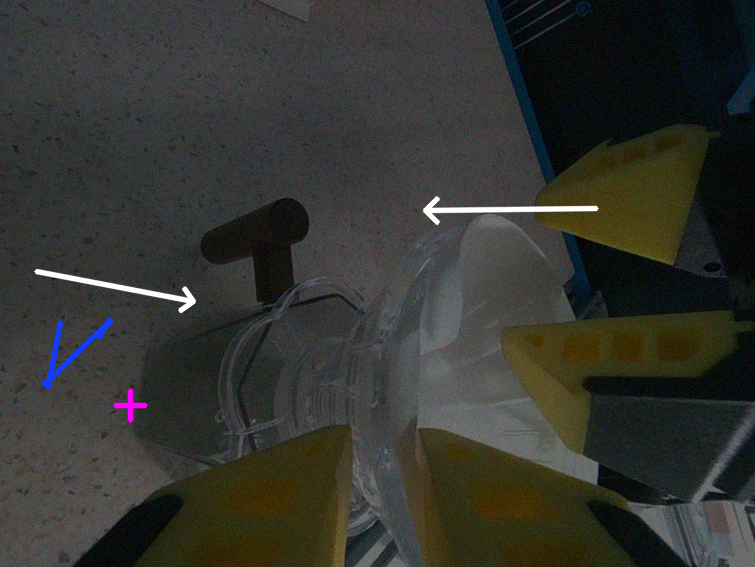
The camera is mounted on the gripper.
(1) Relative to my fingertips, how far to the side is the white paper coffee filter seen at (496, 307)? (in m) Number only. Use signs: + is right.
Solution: 0.040
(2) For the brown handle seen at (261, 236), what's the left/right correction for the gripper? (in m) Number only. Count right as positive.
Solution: -0.052
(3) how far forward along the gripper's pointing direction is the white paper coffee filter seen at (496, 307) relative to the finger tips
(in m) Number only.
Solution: 0.077
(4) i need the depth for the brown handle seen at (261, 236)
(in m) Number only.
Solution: 0.194
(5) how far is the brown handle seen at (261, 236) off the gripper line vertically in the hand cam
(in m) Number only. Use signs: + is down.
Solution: -0.002
